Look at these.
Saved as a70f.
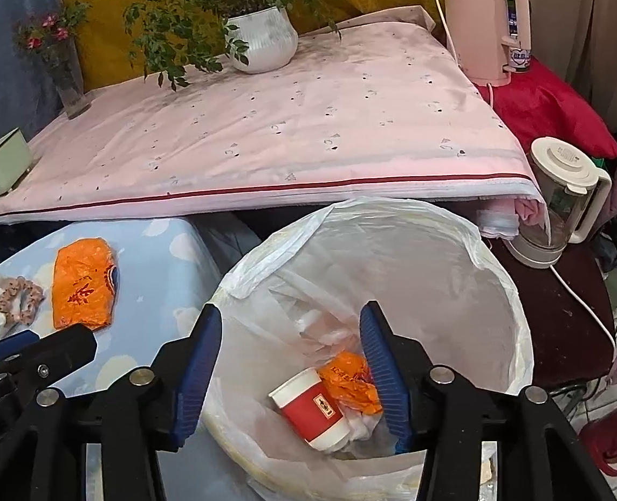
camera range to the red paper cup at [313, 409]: 13 inches
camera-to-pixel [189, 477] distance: 7 inches
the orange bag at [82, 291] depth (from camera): 11 inches
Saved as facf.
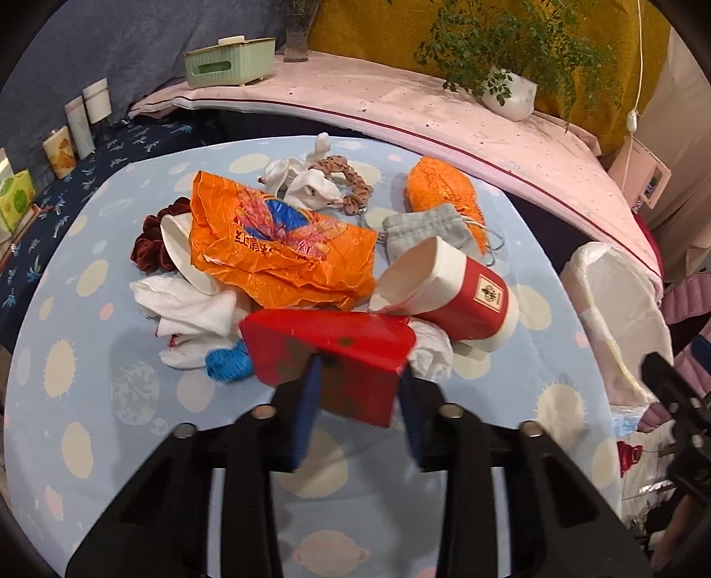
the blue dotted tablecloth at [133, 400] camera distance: 5 inches
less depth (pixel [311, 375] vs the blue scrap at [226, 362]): pixel [311, 375]
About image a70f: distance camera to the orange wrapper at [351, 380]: 15 inches
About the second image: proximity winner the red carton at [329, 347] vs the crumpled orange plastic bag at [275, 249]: the red carton
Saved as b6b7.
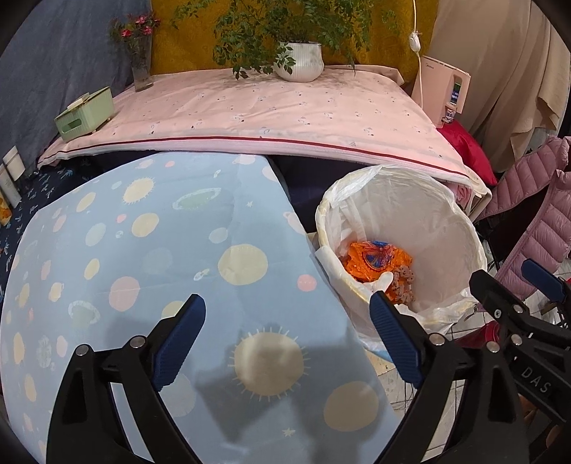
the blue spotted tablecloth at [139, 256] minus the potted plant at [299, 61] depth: -11 inches
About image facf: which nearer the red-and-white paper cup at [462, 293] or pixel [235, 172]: the red-and-white paper cup at [462, 293]
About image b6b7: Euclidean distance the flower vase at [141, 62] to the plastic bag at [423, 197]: 47 inches
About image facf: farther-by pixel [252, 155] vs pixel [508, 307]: 7 inches
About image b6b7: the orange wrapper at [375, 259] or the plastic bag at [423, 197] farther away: the orange wrapper
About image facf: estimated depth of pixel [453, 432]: 3 inches
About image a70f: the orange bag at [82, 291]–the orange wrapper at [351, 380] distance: 13 inches
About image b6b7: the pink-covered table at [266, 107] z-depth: 17 inches
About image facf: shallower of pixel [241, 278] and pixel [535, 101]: pixel [241, 278]
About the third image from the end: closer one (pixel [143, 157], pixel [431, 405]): pixel [431, 405]
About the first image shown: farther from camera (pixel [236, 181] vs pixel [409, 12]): pixel [409, 12]
